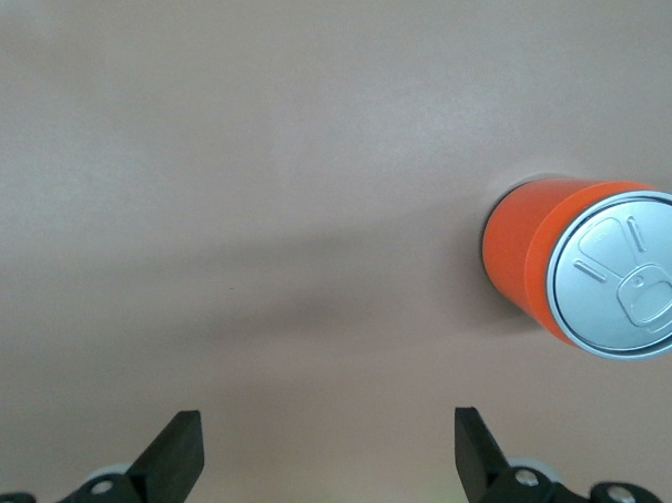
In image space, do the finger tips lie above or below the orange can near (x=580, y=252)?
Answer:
The finger tips appear below the orange can near (x=580, y=252) in the image.
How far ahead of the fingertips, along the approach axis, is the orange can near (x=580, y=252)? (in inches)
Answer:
Looking down the gripper's axis, the fingertips are behind the orange can near (x=580, y=252) by 9.4 inches.
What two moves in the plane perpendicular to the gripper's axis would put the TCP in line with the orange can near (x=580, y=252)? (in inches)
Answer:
You point straight at the orange can near (x=580, y=252) after moving 8.7 inches right and 1.5 inches up.
